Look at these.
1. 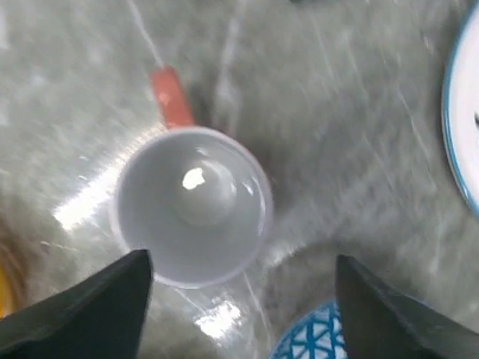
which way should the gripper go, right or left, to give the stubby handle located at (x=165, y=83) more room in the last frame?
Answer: right
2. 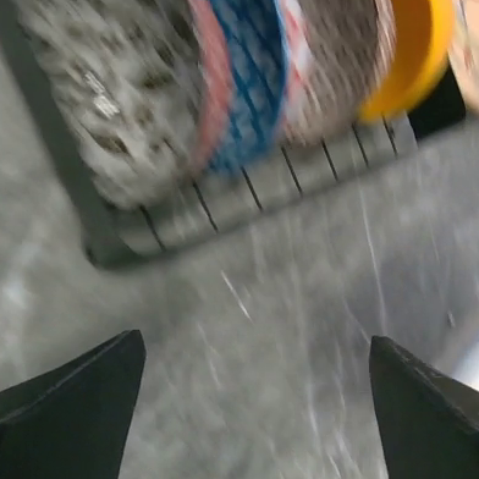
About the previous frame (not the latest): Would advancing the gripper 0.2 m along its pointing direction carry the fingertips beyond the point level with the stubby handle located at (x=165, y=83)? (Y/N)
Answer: Y
